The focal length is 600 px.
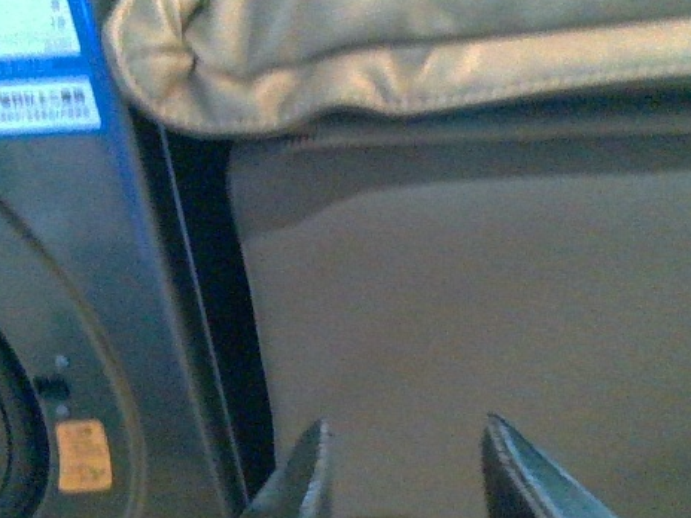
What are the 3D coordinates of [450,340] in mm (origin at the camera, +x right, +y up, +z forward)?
(58, -45, 326)

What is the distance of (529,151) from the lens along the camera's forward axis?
27.5 cm

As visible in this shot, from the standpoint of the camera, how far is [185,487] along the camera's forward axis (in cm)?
37.5

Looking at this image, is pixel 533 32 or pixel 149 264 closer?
pixel 533 32

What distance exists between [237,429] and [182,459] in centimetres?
3.9

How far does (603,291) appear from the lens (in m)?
0.306

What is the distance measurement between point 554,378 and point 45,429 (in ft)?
1.033

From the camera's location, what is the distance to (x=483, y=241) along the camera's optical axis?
0.298 m

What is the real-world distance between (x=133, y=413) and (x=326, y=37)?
9.58 inches

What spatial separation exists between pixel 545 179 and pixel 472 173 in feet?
0.112

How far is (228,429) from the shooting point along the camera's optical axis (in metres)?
0.375

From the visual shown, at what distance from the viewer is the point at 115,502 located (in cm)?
38.6

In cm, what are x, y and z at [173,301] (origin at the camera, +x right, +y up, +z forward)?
(-9.1, -2.3, 31.2)

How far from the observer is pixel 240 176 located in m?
0.299

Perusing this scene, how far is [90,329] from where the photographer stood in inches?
12.64

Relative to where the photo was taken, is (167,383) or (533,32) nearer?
(533,32)

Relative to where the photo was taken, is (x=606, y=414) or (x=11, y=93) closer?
(x=11, y=93)

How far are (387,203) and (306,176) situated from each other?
4.2 centimetres

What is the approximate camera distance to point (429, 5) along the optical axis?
231 mm

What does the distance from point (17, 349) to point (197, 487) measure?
0.457 ft

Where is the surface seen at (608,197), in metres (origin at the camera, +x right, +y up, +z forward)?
(0.125, 0.029, 0.283)
